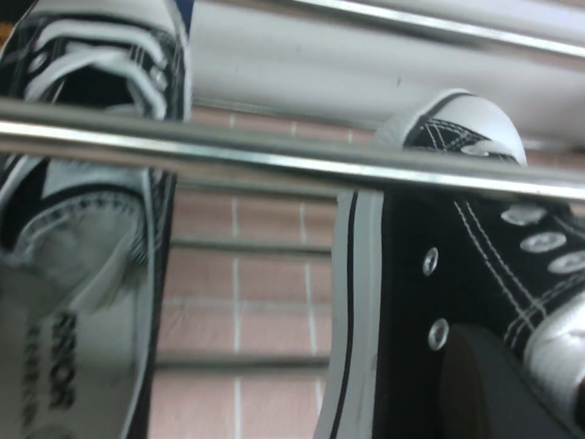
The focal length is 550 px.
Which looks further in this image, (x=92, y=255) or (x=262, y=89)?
(x=262, y=89)

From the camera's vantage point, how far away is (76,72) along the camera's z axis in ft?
0.71

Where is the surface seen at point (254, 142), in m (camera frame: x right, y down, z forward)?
(-0.009, -0.018, 0.126)

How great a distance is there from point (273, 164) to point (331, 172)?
14mm

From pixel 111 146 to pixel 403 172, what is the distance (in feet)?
0.22

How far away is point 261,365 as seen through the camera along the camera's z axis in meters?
0.33

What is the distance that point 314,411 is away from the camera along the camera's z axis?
0.33 metres

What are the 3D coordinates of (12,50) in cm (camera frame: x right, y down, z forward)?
(-12.3, -7.4, 24.0)

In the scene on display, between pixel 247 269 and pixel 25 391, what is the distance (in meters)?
0.19

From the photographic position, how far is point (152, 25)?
0.26 metres

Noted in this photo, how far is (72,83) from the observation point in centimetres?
21.2

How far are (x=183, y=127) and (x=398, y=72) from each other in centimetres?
34.7

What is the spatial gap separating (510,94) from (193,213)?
11.04 inches

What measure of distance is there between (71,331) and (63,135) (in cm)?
11.4

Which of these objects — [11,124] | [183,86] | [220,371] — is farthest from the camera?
[220,371]

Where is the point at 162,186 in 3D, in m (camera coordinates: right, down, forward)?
(-0.043, -0.011, 0.182)

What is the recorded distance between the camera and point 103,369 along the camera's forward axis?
0.669ft

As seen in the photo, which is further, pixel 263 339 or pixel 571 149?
pixel 571 149

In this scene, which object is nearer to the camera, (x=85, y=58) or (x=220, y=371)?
(x=85, y=58)

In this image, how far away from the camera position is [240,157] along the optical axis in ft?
0.41

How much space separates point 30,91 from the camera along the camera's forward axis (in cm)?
21.1

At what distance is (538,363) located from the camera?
0.10 meters

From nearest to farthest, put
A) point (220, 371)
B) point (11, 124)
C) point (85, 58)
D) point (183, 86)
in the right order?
point (11, 124) < point (85, 58) < point (183, 86) < point (220, 371)
